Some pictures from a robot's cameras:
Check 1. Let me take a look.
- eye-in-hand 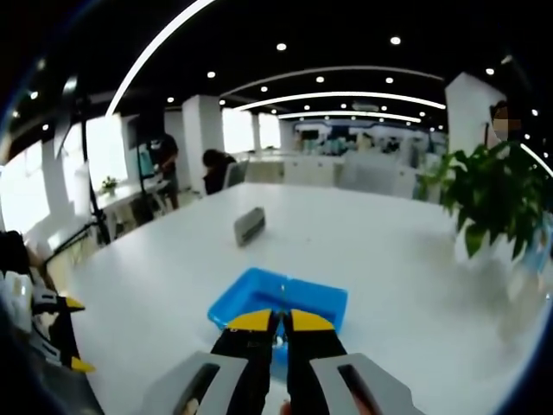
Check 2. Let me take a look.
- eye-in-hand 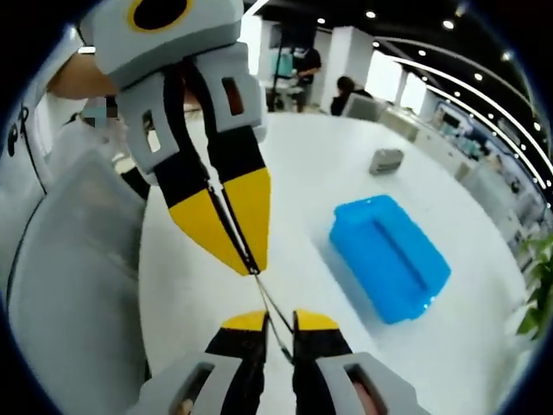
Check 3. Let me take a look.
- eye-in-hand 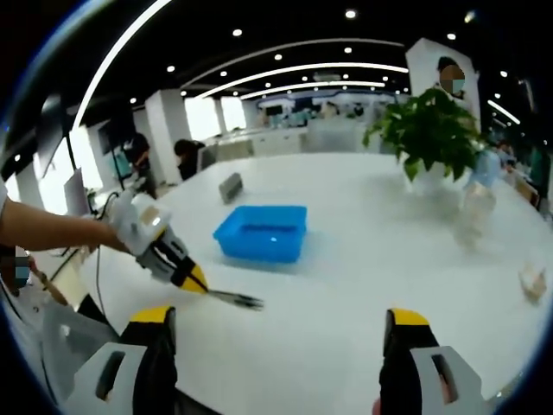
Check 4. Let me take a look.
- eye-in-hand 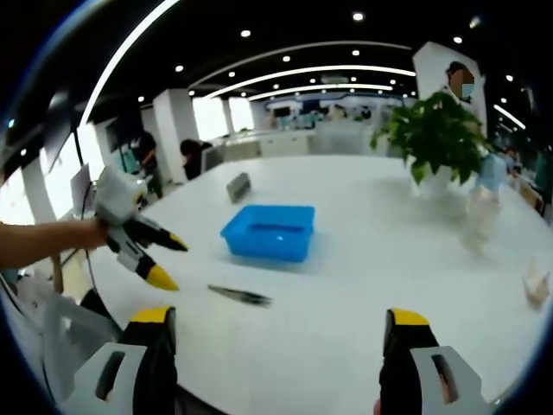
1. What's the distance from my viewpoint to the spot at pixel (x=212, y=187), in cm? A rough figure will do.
80 centimetres.
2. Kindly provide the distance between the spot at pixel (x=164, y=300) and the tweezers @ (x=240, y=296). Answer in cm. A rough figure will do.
16 centimetres.
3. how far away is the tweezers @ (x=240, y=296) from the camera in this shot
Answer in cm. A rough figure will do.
28 centimetres.
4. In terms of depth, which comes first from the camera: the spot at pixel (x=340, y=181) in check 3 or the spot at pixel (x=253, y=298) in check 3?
The spot at pixel (x=253, y=298) in check 3.
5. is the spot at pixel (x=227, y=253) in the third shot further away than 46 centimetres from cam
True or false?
False.
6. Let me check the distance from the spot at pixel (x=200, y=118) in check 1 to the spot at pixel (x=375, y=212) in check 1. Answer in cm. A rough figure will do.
426 centimetres.
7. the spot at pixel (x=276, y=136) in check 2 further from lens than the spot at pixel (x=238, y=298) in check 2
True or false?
True.
